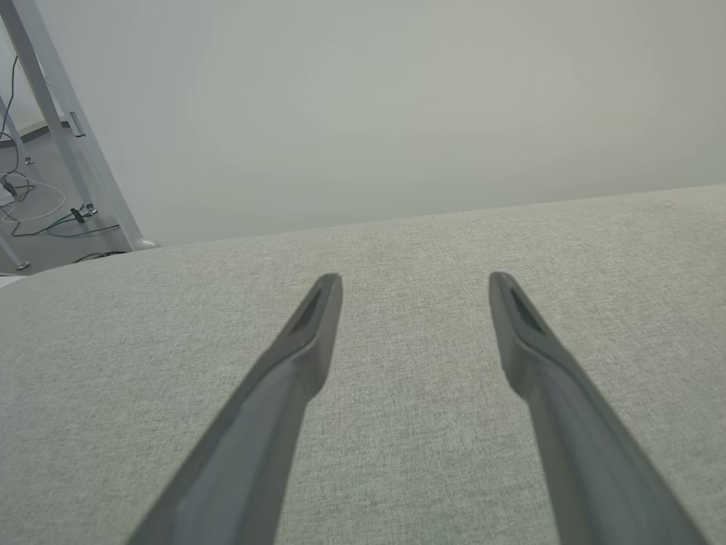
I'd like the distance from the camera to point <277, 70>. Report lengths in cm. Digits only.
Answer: 49.9
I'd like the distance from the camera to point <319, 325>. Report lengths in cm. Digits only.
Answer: 8.5
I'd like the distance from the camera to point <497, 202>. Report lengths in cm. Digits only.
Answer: 61.4
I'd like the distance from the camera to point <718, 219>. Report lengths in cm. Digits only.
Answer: 31.5
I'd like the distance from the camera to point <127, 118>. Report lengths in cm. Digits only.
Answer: 54.1
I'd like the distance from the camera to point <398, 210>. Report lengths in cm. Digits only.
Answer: 62.2
